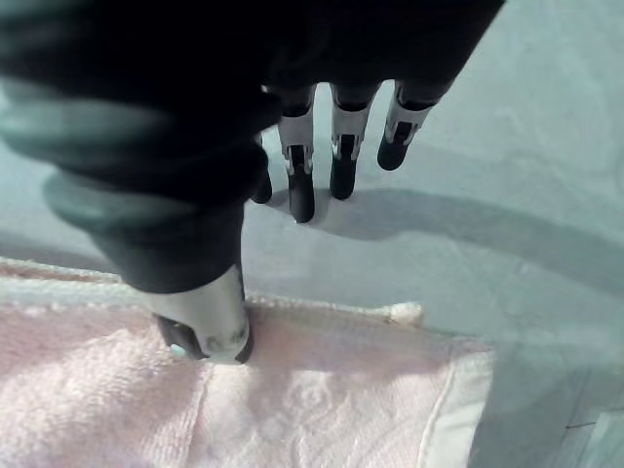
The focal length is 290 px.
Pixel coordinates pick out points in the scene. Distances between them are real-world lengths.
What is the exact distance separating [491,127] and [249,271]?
17.4 cm

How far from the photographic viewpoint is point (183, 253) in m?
0.058

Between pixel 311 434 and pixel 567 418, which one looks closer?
pixel 311 434

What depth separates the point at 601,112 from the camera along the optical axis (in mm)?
209

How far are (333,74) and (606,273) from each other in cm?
29.2

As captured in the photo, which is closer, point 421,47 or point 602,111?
point 421,47

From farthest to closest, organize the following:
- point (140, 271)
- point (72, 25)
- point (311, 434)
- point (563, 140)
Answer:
point (563, 140)
point (311, 434)
point (140, 271)
point (72, 25)

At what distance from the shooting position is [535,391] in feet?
0.752

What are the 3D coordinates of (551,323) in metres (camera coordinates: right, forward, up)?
(0.188, 0.223, -0.060)

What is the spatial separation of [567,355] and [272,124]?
11.88 inches

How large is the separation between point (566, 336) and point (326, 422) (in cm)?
21.2

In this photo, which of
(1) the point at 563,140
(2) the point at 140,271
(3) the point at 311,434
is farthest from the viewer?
(1) the point at 563,140

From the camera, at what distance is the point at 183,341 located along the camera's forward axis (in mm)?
82

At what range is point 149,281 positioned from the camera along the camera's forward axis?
0.063 metres

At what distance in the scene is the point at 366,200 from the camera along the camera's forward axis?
16.7cm

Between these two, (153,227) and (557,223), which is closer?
(153,227)

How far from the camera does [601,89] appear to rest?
0.675 feet

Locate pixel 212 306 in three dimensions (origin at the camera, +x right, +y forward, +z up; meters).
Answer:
(-0.023, 0.075, -0.016)

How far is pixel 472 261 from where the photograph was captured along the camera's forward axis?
7.61 inches

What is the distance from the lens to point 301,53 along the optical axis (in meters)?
0.060

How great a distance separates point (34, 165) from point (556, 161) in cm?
29.8

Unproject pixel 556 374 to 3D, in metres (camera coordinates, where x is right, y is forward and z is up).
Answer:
(0.201, 0.233, -0.104)
